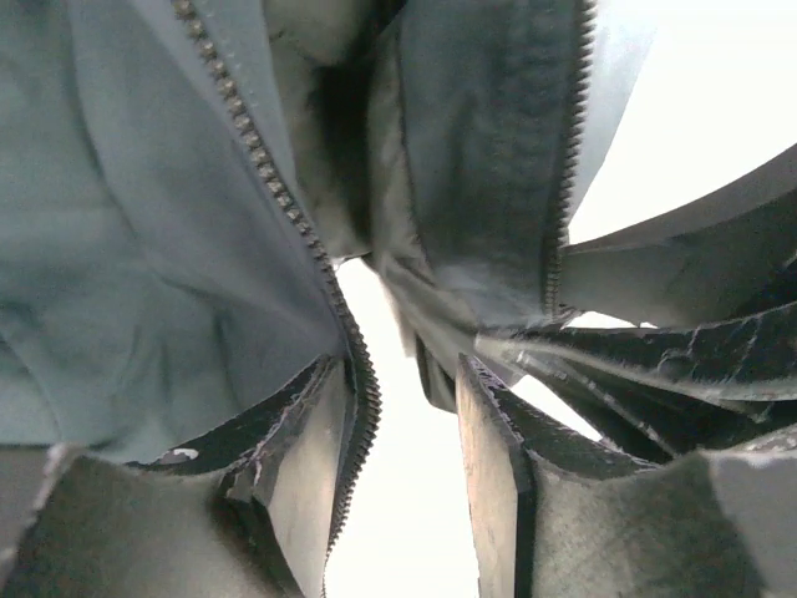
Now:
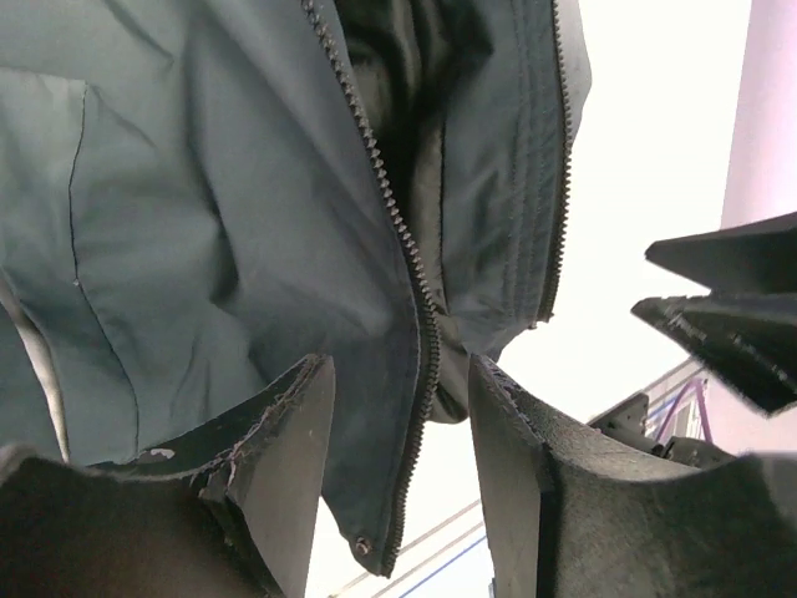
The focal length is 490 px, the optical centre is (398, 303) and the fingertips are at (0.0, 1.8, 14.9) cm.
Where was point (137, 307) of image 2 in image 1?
[36, 287]
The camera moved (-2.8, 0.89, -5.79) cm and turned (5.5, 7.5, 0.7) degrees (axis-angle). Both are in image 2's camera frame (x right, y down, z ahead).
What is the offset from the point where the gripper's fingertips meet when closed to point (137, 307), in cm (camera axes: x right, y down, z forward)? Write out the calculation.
Same point in image 1: (36, 287)
Lens distortion: small
With the camera's turn undone = (36, 287) rotated by (-5.5, -7.5, -0.7) degrees = (-75, 340)
Shift in x = -75 - 137 = -212 px
Pixels from centre = -75 - 398 = -473 px
Depth = (focal length * move right - pixels from centre * move ahead) / shift = (490 * (-2.8) - (-473) * (-5.79)) / (-212) = (-1372 - 2738.67) / (-212) = -4110.67 / (-212) = 19.4 cm
Right of the camera ≈ -10.5 cm
Down from the camera ≈ 0.1 cm
From the fingertips = (right, down, depth) - fingertips = (-10.5, 0.1, 19.4) - (0.0, 1.8, 14.9) = (-10.5, -1.7, 4.5) cm
Would the fingertips close on that exact spot? no
